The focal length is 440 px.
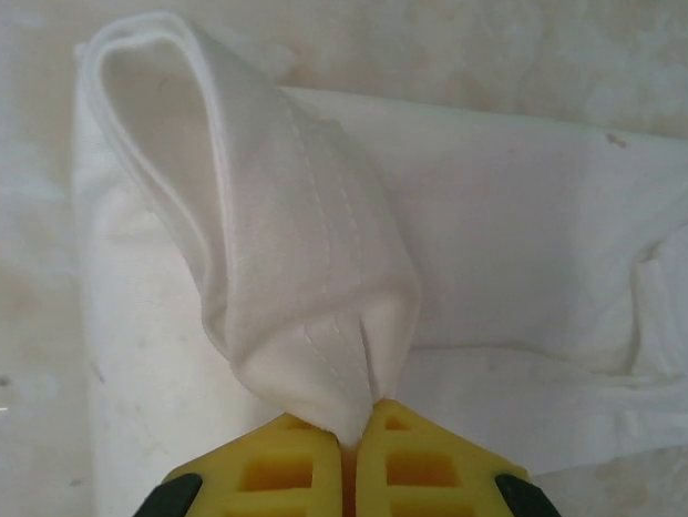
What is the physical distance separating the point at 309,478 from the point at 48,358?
0.140 m

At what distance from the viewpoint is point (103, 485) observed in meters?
0.177

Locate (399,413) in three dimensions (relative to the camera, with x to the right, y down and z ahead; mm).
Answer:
(11, 30, 83)

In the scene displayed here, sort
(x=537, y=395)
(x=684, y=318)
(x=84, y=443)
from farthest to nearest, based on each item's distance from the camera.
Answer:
(x=684, y=318) → (x=537, y=395) → (x=84, y=443)

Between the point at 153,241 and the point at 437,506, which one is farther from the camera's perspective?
the point at 153,241

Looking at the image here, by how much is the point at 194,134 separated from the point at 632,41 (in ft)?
0.820

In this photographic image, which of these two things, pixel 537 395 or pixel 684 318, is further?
pixel 684 318

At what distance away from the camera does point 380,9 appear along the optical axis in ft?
0.599

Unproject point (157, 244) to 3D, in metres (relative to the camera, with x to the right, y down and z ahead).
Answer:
(-0.066, -0.005, 0.155)

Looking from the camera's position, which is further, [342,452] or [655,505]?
[655,505]

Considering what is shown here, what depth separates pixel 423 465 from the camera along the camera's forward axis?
71 mm

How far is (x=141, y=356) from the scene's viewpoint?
0.543 ft

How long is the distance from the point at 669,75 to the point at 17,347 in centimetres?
34.4

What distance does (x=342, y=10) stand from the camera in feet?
0.582

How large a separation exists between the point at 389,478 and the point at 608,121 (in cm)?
24.1

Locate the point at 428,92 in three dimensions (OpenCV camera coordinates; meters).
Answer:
(0.038, -0.075, 0.196)

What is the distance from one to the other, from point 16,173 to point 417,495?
16.5 cm

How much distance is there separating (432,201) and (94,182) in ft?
0.452

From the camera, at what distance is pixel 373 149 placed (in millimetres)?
186

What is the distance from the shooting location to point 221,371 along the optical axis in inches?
6.41

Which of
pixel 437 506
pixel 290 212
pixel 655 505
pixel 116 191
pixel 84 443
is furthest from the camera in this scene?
pixel 655 505

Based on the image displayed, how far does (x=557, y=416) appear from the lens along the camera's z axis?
259mm

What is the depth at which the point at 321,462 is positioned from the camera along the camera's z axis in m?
0.067
